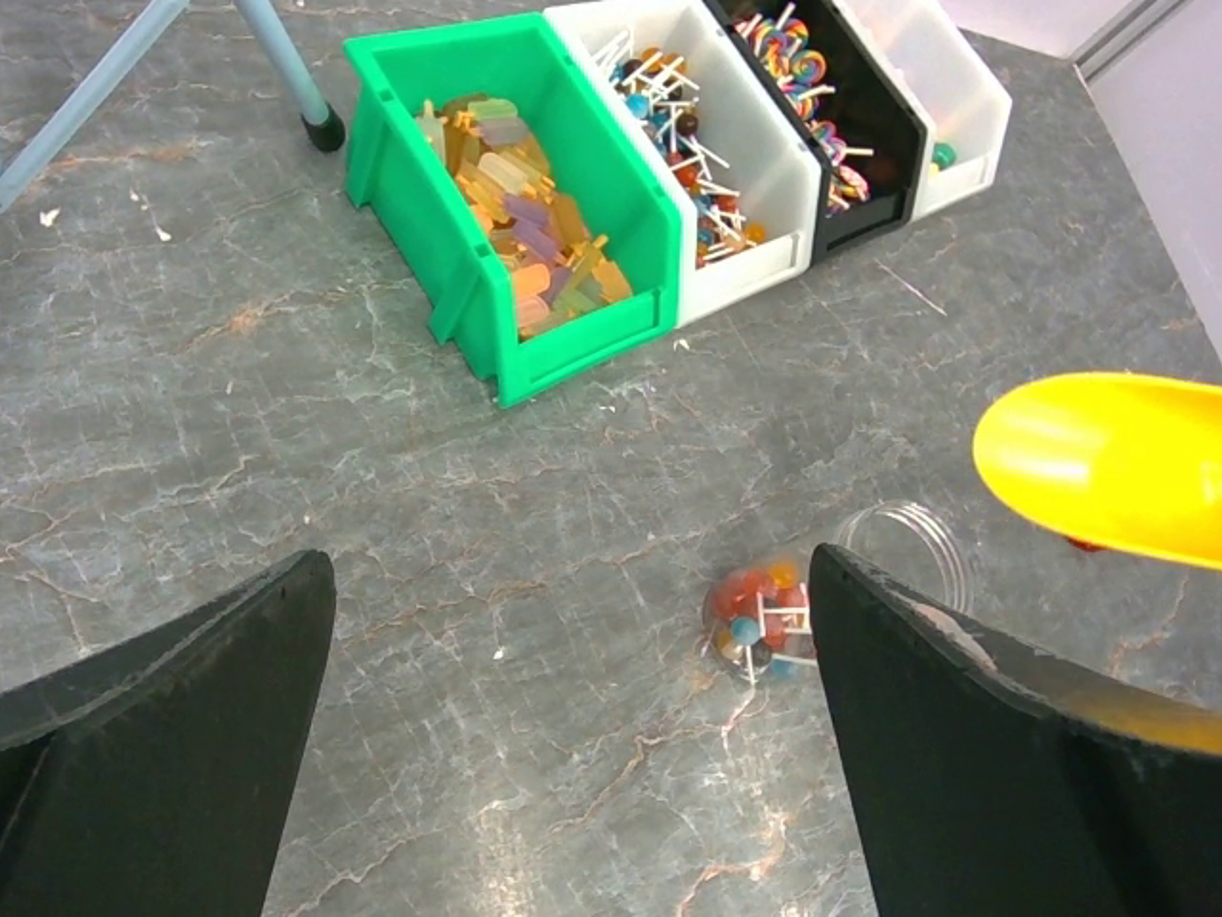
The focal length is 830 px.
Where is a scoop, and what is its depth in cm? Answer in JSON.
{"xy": [1203, 476], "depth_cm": 28.2}
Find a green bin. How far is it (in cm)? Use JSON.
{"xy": [501, 58], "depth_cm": 43.9}
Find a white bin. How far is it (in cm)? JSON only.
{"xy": [747, 134], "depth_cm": 50.7}
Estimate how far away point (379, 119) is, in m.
0.39
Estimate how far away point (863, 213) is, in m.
0.55
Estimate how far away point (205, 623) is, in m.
0.10
